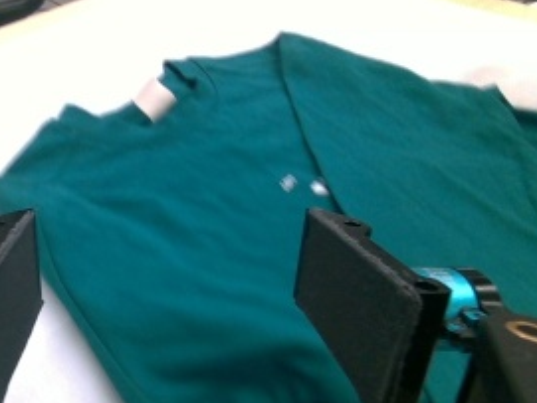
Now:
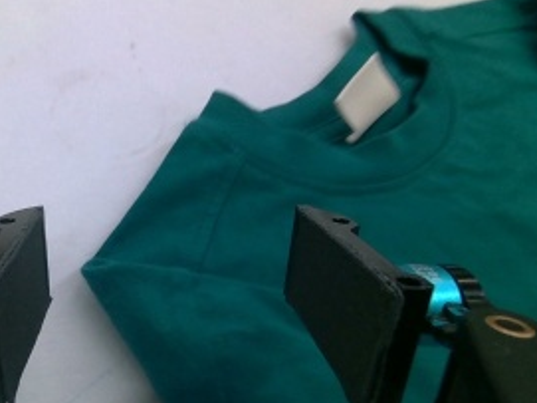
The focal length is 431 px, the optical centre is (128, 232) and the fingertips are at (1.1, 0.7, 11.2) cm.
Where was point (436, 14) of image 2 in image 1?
[220, 60]
